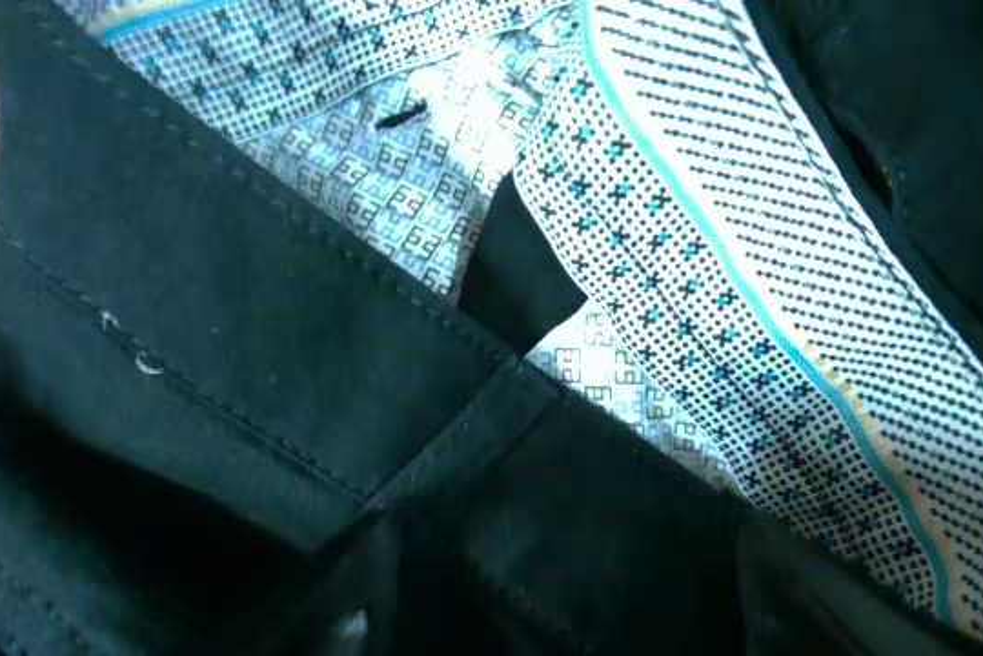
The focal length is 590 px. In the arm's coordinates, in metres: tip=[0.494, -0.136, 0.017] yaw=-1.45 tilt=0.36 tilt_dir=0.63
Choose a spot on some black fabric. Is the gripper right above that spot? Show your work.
Black fabric: at (521, 297)
Spot straight below the gripper: (571, 527)
Gap right in the image: about -0.014 m
Gap up in the image: about 0.036 m
Image right, in the arm's axes = (cos(yaw), sin(yaw)) = (cos(-1.45), sin(-1.45)) = (0.121, -0.993)
Image up, in the arm's axes = (-sin(yaw), cos(yaw)) = (0.993, 0.121)
Move = gap right * image right + gap up * image up = -0.014 * (0.121, -0.993) + 0.036 * (0.993, 0.121) = (0.034, 0.018) m
Goal = tip + move = (0.494, -0.136) + (0.034, 0.018) = (0.528, -0.118) m
Length of the move = sqrt(0.034^2 + 0.018^2) = 0.038 m
Lined up (within 0.02 m)? 0.038 >= 0.02, so no
